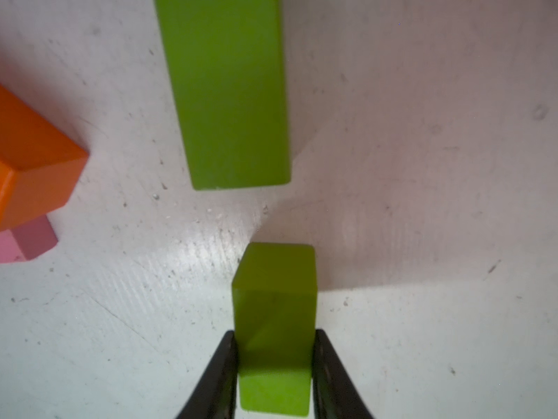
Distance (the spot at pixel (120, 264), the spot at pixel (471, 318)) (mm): 174
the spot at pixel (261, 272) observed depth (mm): 86
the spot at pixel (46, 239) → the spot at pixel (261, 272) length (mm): 103
